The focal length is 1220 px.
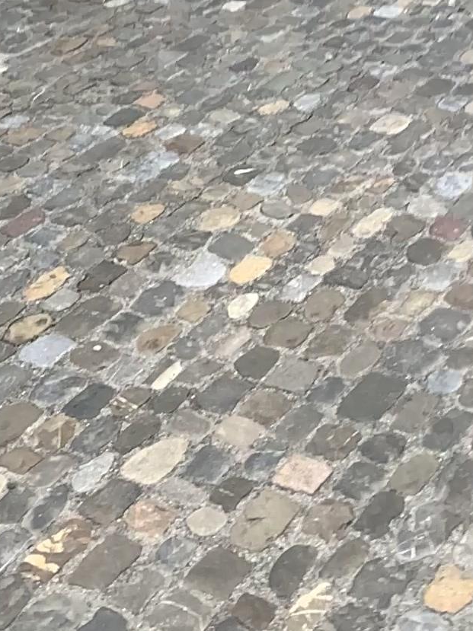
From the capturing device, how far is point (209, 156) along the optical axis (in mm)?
3248

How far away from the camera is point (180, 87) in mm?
3650

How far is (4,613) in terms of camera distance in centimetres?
198

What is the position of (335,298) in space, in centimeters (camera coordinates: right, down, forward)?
(22, -4, 265)

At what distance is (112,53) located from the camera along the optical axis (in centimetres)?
392

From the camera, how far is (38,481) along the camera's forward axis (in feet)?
7.35

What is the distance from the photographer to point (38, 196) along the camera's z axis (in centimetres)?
313

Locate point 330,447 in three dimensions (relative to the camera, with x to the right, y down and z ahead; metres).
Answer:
(0.17, 0.24, 2.25)

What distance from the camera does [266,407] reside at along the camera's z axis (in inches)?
92.8

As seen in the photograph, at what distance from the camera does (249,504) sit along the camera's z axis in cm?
215

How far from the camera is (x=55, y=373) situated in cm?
250

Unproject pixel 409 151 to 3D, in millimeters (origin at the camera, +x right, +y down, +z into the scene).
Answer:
(462, -439, 3207)
